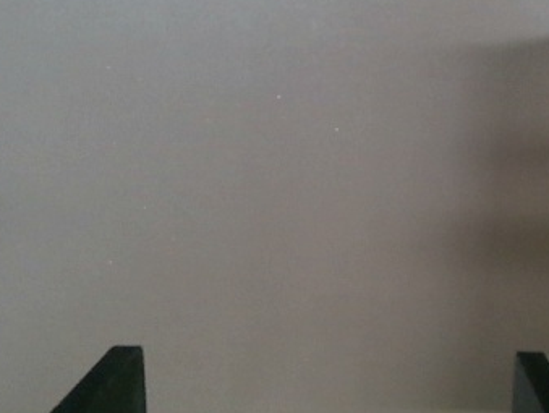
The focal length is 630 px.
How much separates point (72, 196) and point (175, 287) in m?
0.143

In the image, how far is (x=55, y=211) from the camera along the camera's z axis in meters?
0.698

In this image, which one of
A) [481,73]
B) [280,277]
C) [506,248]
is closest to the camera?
[481,73]

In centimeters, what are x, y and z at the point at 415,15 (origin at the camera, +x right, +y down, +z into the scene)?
(13.5, -18.4, 58.1)

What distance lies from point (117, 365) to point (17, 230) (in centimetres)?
60.8

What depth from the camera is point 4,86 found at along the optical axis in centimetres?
67.4

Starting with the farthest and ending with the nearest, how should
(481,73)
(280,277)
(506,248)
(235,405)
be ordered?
(235,405) → (280,277) → (506,248) → (481,73)

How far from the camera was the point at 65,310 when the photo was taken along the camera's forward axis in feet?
2.379

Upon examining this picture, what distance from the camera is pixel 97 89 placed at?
65.7 cm

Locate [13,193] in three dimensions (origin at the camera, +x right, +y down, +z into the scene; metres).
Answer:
(-0.268, -0.016, 0.702)

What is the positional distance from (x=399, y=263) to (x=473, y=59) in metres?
0.221

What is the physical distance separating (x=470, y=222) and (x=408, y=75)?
16.2 cm

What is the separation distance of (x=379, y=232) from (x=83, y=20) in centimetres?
36.5

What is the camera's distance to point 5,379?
29.88 inches

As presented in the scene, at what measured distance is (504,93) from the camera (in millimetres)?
584

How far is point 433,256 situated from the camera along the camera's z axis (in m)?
0.638

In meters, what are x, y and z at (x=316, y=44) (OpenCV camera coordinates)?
(0.041, -0.159, 0.606)

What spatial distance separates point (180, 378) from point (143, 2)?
0.399 metres

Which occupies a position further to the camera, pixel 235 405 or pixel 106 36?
pixel 235 405

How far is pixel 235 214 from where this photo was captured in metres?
0.664

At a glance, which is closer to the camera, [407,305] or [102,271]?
[407,305]

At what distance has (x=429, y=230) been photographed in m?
0.632

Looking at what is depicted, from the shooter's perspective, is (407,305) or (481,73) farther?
(407,305)
